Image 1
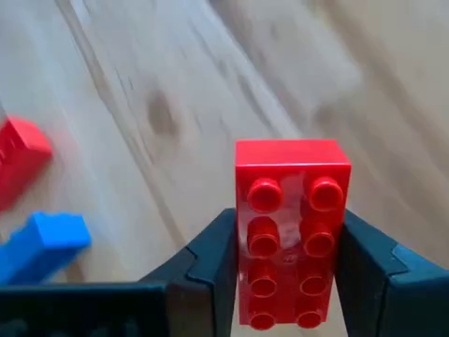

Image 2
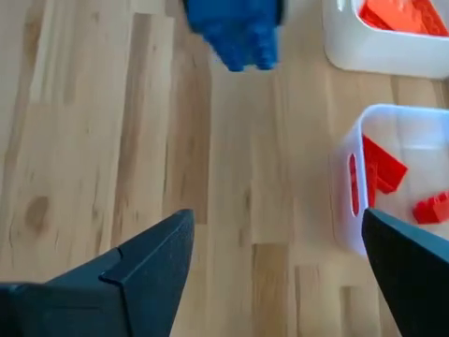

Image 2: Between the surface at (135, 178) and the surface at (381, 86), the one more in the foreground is the surface at (135, 178).
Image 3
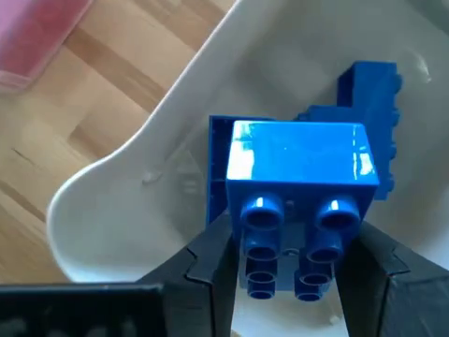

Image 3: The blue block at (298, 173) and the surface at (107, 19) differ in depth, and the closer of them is the blue block at (298, 173).
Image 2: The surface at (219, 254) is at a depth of 11.7 in.
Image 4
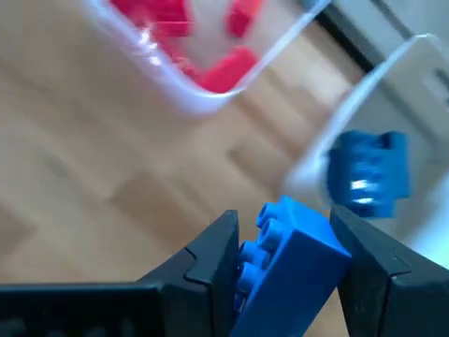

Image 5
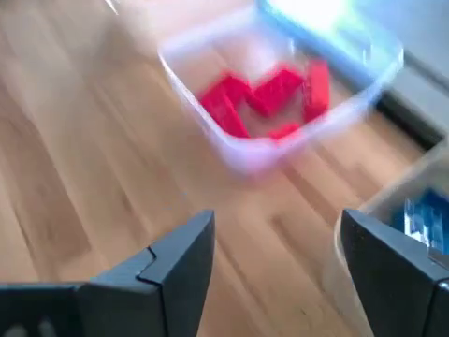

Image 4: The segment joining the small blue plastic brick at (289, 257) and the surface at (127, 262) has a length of 7.4 in.
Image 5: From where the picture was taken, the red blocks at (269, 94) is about 12.7 in away.
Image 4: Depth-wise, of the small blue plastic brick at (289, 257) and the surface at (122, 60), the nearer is the small blue plastic brick at (289, 257).
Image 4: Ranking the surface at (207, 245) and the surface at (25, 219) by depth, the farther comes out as the surface at (25, 219).
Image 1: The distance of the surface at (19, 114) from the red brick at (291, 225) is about 10.1 in.
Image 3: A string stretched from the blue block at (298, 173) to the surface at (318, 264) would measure 1.4 in.
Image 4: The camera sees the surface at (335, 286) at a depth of 3.1 in.
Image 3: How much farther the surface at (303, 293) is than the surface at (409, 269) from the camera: 1.4 in.
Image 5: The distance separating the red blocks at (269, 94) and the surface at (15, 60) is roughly 12.4 in.
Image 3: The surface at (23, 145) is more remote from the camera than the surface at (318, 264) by 4.1 in.
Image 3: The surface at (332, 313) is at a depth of 6.9 in.
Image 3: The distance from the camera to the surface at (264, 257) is 3.2 in.
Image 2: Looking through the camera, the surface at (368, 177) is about 11.5 in away.
